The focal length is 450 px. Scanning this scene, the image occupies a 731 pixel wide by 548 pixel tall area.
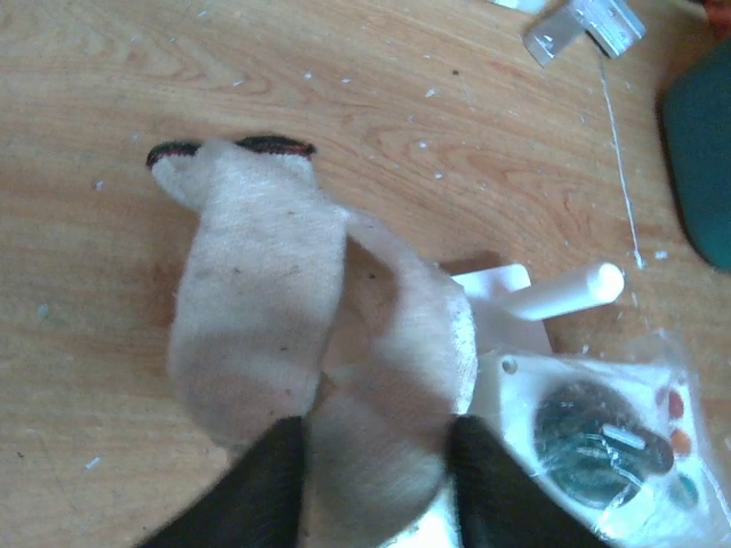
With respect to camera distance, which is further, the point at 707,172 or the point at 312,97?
the point at 707,172

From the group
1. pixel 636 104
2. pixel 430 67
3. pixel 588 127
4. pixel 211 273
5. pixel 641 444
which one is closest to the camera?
pixel 211 273

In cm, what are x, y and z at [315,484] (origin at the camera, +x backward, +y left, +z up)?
(-9.3, 1.2, -4.3)

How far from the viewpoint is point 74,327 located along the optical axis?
15.4cm

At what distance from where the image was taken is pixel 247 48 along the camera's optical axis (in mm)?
203

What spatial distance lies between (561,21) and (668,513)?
10.52 inches

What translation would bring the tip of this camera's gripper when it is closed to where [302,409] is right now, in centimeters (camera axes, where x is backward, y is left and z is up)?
(-0.6, 1.7, 0.4)

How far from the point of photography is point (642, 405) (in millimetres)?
154

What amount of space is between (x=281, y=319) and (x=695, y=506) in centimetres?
15.7

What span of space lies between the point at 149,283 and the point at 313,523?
0.114 m

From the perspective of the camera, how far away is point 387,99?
0.222 meters

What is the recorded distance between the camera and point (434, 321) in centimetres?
9.8

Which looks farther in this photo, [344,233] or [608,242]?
[608,242]

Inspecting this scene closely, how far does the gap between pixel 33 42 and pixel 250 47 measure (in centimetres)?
8.4

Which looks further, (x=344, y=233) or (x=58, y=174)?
(x=58, y=174)

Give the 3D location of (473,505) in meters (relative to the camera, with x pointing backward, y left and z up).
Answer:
(-0.072, -0.016, -0.037)

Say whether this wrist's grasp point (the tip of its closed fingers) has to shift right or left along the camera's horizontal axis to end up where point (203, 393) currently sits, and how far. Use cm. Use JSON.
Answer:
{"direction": "left", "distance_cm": 4.1}

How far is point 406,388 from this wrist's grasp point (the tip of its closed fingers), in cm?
1.2

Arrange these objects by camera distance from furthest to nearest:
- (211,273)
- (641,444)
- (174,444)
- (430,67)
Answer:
1. (430,67)
2. (174,444)
3. (641,444)
4. (211,273)

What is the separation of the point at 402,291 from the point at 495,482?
0.047m

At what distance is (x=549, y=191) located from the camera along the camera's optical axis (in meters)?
0.242

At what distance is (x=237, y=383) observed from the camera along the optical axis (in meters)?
0.104

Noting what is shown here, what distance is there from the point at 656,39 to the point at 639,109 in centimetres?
7.0

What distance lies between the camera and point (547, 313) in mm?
155

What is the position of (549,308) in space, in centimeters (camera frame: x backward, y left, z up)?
(-15.2, -6.0, -1.0)

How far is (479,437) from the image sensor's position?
77mm

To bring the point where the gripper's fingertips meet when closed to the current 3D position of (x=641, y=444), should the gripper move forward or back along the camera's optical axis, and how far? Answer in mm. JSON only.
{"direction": "forward", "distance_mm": 34}
